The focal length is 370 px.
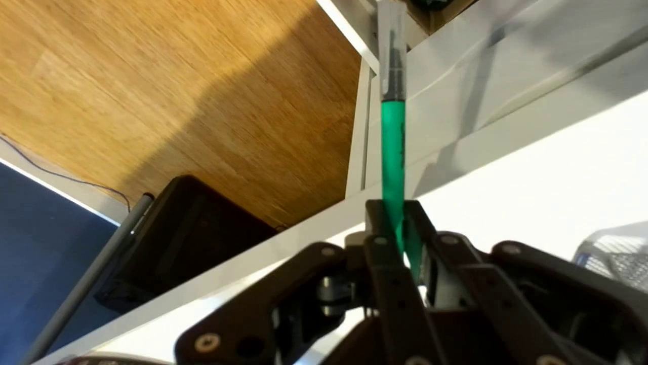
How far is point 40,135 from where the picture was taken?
1204mm

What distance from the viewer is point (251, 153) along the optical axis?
117.5 centimetres

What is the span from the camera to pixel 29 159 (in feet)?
4.11

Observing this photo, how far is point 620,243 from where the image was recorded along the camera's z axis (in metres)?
0.21

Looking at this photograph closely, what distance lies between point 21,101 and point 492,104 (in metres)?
1.38

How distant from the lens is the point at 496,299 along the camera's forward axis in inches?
3.57

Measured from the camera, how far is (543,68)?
0.22 metres

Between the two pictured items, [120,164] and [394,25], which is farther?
[120,164]

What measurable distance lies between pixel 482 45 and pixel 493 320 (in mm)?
268

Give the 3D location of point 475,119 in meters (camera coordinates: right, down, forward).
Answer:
(0.091, -0.039, 0.226)

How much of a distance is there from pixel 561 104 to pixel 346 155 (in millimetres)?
964

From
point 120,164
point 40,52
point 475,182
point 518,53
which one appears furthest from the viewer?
point 120,164

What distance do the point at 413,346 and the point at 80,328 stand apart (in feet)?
4.25

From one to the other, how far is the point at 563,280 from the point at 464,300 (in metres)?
0.03

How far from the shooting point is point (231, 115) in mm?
1083

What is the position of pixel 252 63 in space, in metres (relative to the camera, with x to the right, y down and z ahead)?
(-0.191, -0.315, 0.967)

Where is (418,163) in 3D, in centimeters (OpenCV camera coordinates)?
(5.7, -1.3, 23.1)

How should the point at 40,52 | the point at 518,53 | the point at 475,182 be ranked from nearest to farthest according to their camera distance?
1. the point at 475,182
2. the point at 518,53
3. the point at 40,52

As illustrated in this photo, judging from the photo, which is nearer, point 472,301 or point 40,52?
point 472,301

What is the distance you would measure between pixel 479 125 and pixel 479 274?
0.458ft

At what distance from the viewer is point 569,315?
10.3 centimetres

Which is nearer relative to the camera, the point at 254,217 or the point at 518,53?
the point at 518,53

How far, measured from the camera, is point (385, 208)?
0.16 meters
